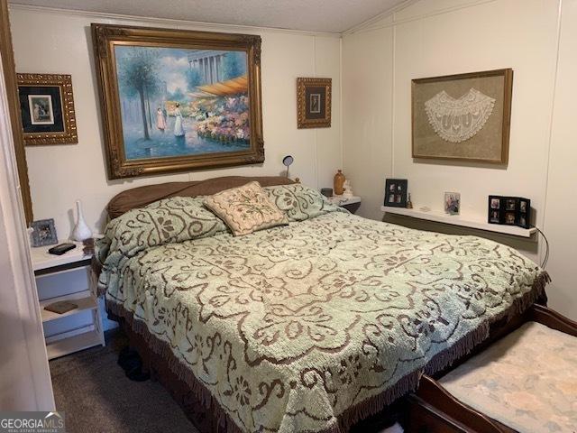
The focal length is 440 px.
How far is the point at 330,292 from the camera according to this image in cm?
192

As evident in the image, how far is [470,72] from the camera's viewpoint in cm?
313

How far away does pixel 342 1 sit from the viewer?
3279 millimetres

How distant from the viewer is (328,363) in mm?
1444

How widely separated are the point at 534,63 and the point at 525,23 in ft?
0.85

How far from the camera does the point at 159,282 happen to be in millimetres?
2184

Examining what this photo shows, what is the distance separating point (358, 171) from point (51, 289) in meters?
2.67

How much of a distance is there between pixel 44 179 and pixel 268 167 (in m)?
1.71

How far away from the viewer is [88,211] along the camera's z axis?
3027mm

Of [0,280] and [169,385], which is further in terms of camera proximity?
[169,385]

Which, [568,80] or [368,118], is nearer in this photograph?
[568,80]

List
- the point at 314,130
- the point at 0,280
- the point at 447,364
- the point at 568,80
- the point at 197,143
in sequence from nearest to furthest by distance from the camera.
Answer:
the point at 0,280 → the point at 447,364 → the point at 568,80 → the point at 197,143 → the point at 314,130

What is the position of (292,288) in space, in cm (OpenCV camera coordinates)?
(2, 32, 201)

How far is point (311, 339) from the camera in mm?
1518

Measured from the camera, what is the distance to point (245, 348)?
5.08 ft

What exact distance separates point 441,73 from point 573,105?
950 millimetres

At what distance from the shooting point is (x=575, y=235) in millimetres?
2756

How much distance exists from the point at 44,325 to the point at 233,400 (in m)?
1.95

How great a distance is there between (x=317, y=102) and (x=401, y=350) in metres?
2.81

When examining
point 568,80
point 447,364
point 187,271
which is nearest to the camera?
point 447,364

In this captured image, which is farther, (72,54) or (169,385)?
(72,54)

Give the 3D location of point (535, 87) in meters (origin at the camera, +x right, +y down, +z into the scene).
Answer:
(1.57, -0.82, 2.82)

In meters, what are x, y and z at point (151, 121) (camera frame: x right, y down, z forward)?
(-0.98, -0.68, 3.16)
